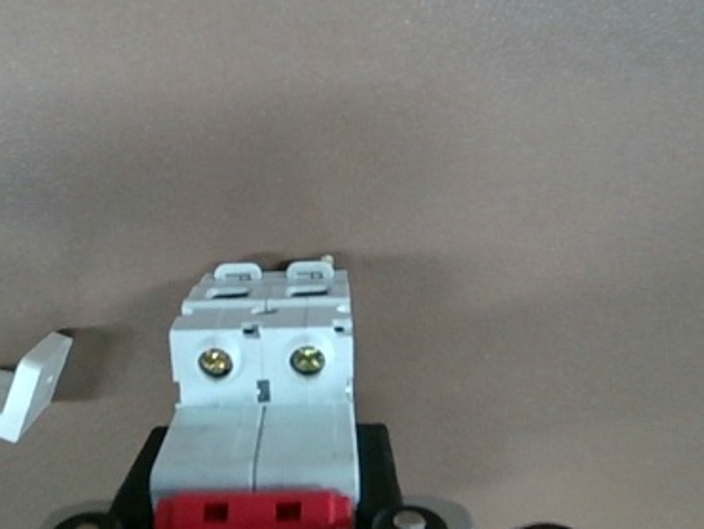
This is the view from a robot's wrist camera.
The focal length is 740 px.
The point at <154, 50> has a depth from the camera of 0.170 metres.
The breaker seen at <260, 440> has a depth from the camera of 0.133 metres.
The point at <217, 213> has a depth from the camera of 0.181 metres.
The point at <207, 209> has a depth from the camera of 0.181 metres.
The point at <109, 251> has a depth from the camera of 0.184 metres.
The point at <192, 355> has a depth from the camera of 0.142 metres.
